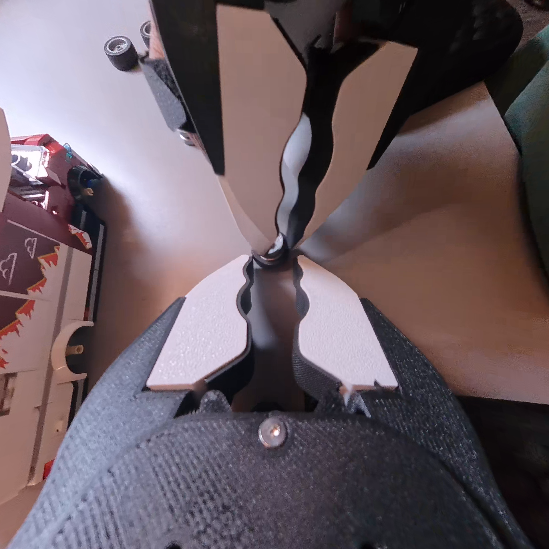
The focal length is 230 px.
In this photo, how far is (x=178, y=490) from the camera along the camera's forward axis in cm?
4.2

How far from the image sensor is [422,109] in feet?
0.586

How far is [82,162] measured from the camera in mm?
156

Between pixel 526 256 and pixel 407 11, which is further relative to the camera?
pixel 526 256

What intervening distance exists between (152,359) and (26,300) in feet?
0.282

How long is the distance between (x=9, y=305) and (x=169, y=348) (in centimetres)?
8.5

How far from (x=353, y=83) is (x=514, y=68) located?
22.3cm

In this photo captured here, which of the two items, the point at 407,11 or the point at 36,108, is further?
the point at 36,108

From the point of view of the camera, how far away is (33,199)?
13.7 centimetres

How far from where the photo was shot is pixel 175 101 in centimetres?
7.4

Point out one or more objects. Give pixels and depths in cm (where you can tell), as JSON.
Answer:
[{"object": "green upholstered seat", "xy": [531, 133], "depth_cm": 15.3}, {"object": "axle", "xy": [121, 56], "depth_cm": 19.3}, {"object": "silvery hub", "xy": [272, 252]}]

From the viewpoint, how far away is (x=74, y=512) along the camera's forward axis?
0.128ft

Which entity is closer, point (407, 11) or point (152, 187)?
point (407, 11)

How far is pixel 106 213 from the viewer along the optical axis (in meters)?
0.164

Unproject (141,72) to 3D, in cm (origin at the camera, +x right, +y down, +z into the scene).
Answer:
(-11.5, -17.6, 20.0)

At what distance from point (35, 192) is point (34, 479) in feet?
0.479

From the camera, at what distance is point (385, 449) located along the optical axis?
4.7 centimetres

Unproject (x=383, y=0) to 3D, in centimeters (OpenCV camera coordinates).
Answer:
(3.0, -7.6, 6.4)
